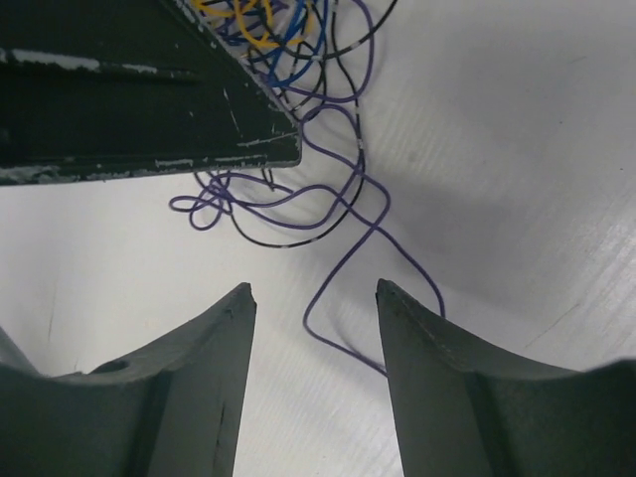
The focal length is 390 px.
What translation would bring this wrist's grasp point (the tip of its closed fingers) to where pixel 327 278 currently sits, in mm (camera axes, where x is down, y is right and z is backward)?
(-2, 5, -28)

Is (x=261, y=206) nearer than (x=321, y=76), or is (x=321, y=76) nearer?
(x=321, y=76)

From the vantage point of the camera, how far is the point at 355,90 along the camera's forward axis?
0.16m

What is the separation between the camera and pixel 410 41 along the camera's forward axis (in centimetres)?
14.5

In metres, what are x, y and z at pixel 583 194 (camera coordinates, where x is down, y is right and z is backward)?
(-0.016, 0.086, -0.125)

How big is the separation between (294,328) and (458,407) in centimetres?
13.1

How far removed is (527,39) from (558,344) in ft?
0.34

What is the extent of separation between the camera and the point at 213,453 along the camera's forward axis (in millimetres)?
91

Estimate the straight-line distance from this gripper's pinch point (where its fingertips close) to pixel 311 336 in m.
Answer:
0.05

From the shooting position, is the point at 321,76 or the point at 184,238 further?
the point at 184,238

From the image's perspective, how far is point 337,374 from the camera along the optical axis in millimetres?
182

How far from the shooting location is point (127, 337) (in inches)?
10.37

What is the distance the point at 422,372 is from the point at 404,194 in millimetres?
82

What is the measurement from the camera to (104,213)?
0.840 feet

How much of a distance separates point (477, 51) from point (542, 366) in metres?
0.11

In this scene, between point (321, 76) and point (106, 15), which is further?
point (321, 76)

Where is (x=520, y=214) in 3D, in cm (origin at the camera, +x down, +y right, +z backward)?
(-1.0, 7.0, -13.5)

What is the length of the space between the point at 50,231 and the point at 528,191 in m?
0.32

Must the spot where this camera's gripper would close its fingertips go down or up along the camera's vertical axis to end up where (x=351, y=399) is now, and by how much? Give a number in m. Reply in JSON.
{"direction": "down", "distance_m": 0.055}

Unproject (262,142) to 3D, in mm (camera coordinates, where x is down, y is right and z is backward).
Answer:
(-29, -16, -111)

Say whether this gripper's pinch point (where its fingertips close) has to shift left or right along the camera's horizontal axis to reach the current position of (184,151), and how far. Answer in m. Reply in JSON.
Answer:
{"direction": "left", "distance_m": 0.033}

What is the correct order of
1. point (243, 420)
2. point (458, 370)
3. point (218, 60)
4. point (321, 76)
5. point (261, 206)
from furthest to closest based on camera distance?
point (243, 420)
point (261, 206)
point (321, 76)
point (218, 60)
point (458, 370)

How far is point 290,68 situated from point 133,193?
131mm

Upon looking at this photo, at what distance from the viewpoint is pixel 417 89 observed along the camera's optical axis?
0.478 ft

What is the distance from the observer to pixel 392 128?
0.502ft

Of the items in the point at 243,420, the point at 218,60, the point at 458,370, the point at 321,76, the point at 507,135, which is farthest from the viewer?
the point at 243,420

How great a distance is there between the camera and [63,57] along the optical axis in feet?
0.26
